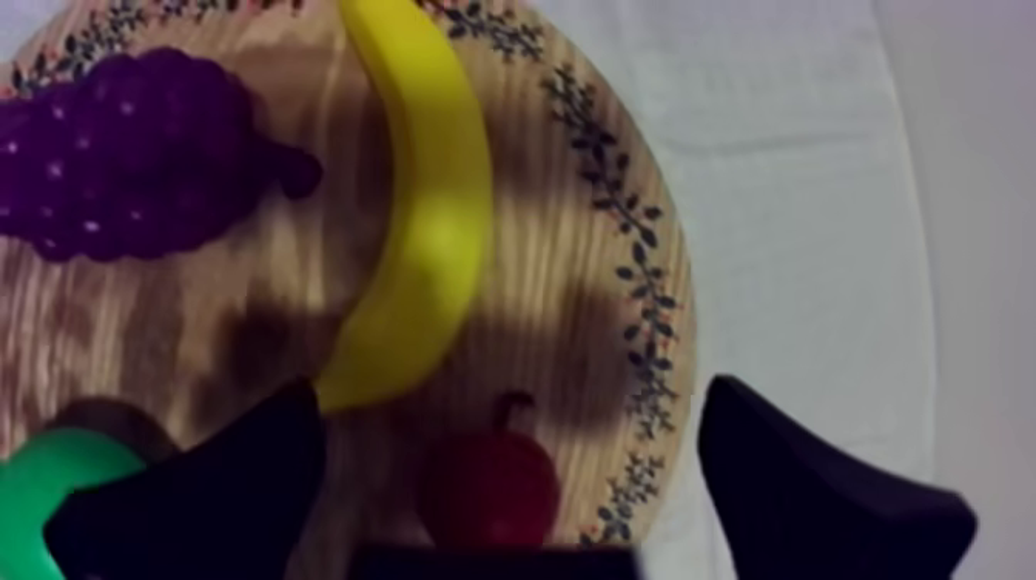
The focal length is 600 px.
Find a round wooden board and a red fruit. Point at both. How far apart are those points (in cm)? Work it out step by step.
Round wooden board: pixel (174, 335), depth ≈ 17.6 cm
Red fruit: pixel (491, 488), depth ≈ 17.2 cm
Offset across the image ≈ 11.7 cm
Depth offset = 17.6 - 17.2 = 0.4 cm
Distance = sqrt(offset across the image^2 + depth offset^2) = sqrt(11.7^2 + 0.4^2) = 11.7 cm
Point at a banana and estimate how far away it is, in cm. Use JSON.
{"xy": [401, 329], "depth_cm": 17.4}
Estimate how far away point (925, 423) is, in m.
0.319
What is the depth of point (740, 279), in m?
0.256
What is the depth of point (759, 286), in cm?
26.0
